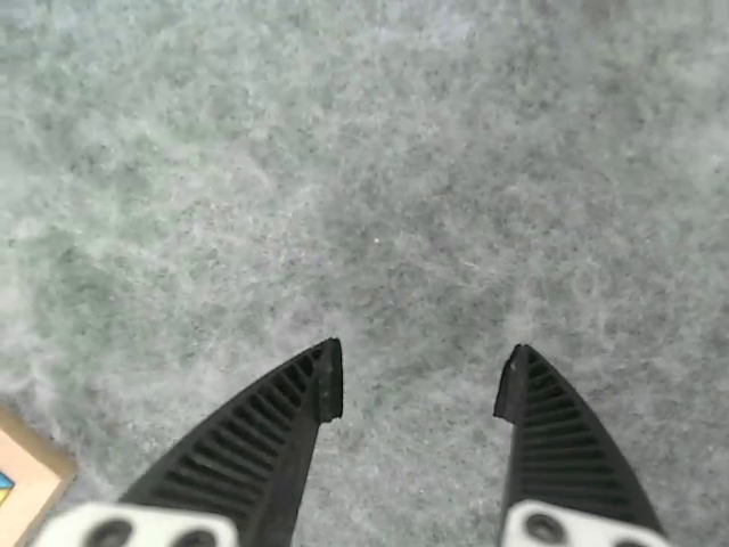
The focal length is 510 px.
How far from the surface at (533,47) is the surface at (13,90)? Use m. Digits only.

0.143

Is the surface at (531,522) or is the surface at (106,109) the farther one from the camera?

surface at (106,109)

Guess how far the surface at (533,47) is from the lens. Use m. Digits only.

0.134

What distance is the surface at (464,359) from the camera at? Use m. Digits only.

0.139

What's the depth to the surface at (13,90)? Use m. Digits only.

0.143

